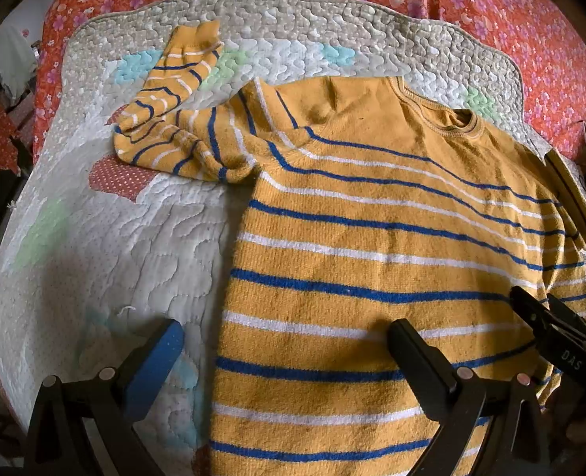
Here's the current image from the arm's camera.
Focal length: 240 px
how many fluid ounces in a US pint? There are 16 US fluid ounces in a US pint.
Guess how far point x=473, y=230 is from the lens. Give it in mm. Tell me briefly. I'd estimate 143 mm.
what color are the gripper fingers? Black
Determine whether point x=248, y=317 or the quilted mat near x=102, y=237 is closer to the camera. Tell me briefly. I'd say point x=248, y=317.
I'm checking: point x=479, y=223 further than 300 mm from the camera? no
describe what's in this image A mustard-yellow long-sleeved top with blue and white stripes is spread out on a pale quilted cover with red patterned edging, with black gripper fingers in the foreground.
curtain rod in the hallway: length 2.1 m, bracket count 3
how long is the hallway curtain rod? The hallway curtain rod is 2.1 m long.
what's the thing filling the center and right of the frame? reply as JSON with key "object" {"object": "striped long-sleeved top"}
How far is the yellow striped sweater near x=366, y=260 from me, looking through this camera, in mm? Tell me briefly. Close to 118 mm.
